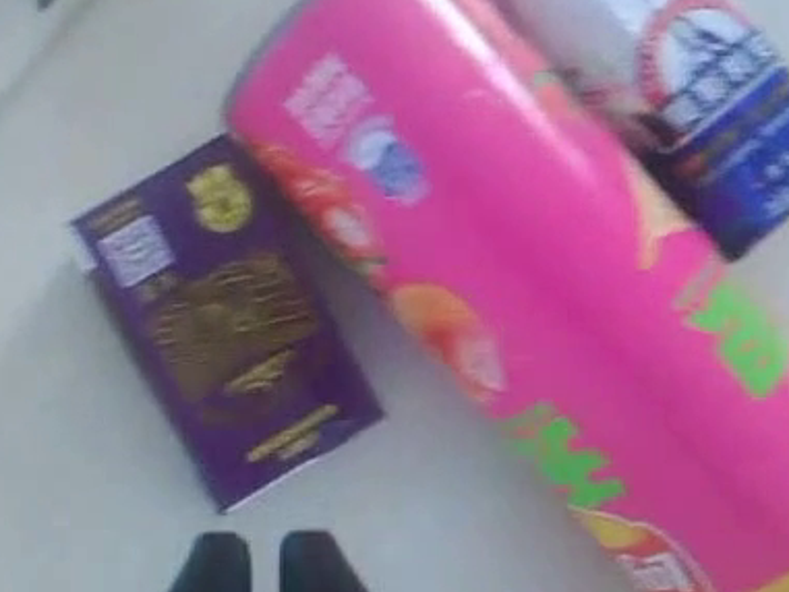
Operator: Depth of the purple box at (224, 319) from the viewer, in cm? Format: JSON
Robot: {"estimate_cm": 26}
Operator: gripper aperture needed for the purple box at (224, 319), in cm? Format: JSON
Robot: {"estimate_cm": 5}
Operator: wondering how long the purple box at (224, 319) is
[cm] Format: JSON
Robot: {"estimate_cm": 8}
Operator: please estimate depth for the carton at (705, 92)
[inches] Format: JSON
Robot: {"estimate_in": 10}
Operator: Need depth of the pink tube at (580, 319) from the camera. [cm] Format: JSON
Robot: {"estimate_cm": 23}
